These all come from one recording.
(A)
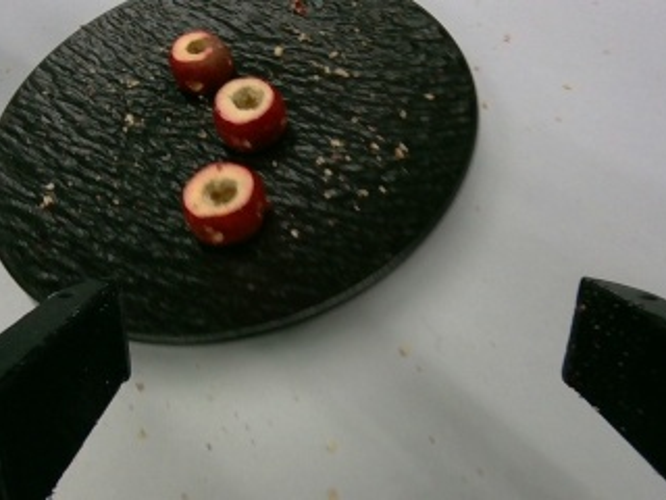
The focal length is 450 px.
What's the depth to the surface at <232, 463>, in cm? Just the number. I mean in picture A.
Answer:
14.2
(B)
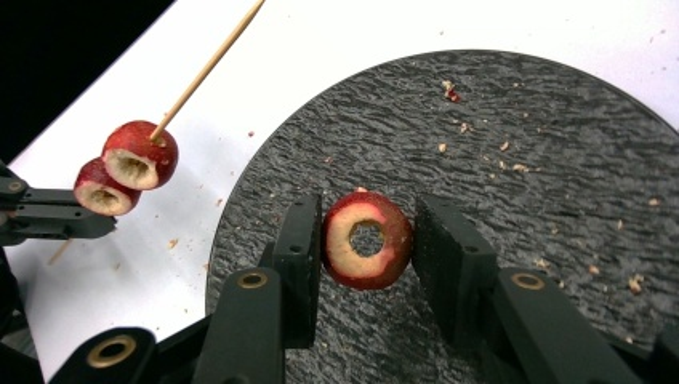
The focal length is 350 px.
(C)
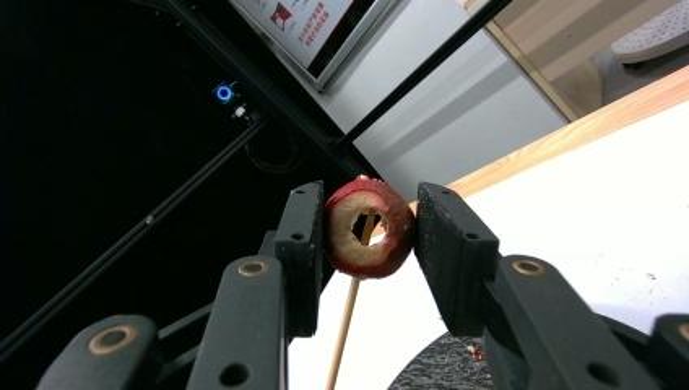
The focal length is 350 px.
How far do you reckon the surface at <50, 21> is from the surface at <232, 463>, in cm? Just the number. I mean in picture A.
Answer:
28.7
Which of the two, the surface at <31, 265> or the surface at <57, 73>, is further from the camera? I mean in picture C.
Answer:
surface at <57, 73>
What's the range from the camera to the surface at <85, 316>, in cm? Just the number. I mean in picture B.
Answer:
23.3
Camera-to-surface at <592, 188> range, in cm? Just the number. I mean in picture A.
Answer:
18.5
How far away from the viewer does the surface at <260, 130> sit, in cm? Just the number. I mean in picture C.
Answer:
155.9
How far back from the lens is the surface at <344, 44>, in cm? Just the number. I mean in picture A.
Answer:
21.7
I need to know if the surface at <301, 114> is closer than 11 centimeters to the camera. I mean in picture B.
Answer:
No
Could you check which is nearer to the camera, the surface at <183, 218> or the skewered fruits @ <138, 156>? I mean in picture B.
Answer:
skewered fruits @ <138, 156>
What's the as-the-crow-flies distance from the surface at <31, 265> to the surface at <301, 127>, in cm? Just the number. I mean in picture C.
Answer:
102.1
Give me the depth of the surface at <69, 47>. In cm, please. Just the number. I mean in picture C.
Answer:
124.3
